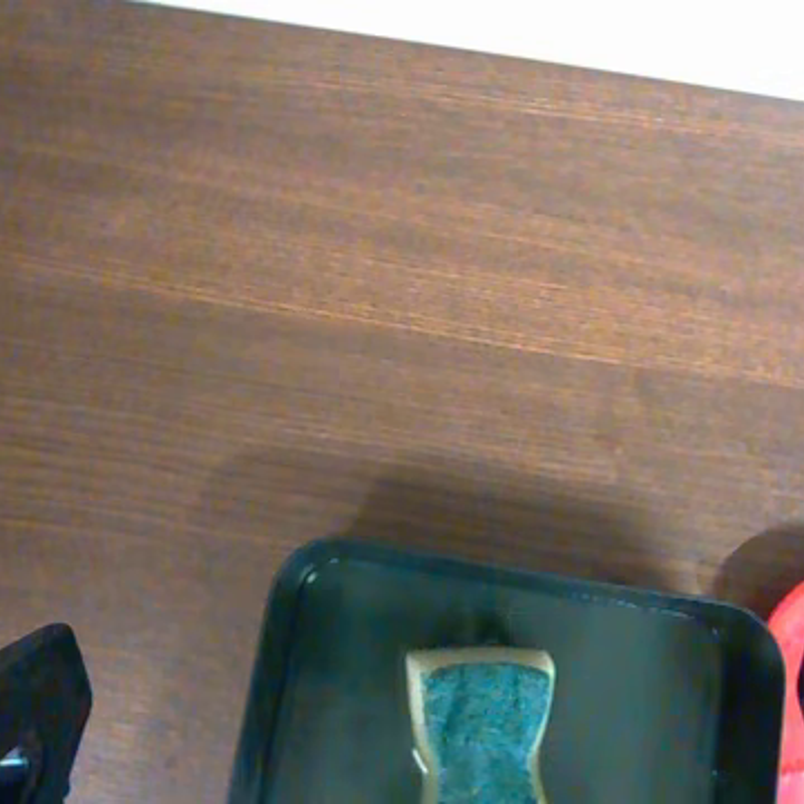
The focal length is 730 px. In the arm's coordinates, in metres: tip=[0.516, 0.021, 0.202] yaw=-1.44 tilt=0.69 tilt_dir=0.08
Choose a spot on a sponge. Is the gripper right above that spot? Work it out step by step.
Sponge: pixel (479, 688)
Spot straight below the gripper: (423, 604)
Gap right in the image ≈ 0.021 m
Gap up in the image ≈ -0.030 m
Image right, in the arm's axes = (cos(yaw), sin(yaw)) = (cos(-1.44), sin(-1.44)) = (0.130, -0.991)
Image up, in the arm's axes = (-sin(yaw), cos(yaw)) = (0.991, 0.130)
Move = gap right × image right + gap up × image up = 0.021 × (0.130, -0.991) + (-0.030) × (0.991, 0.130) = (-0.027, -0.025) m
New position = tip + move = (0.516, 0.021) + (-0.027, -0.025) = (0.489, -0.004) m
Distance to move = √((-0.027)² + (-0.025)²) = 0.037 m
Lined up (within 0.02 m)? 0.037 ≥ 0.02, so no
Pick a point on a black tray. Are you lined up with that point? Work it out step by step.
Black tray: pixel (666, 706)
Spot straight below the gripper: (423, 604)
Gap right in the image ≈ 0.100 m
Gap up in the image ≈ -0.040 m
Image right, in the arm's axes = (cos(yaw), sin(yaw)) = (cos(-1.44), sin(-1.44)) = (0.130, -0.991)
Image up, in the arm's axes = (-sin(yaw), cos(yaw)) = (0.991, 0.130)
Move = gap right × image right + gap up × image up = 0.100 × (0.130, -0.991) + (-0.040) × (0.991, 0.130) = (-0.027, -0.104) m
New position = tip + move = (0.516, 0.021) + (-0.027, -0.104) = (0.489, -0.083) m
Distance to move = √((-0.027)² + (-0.104)²) = 0.107 m
Lined up (within 0.02 m)? 0.107 ≥ 0.02, so no
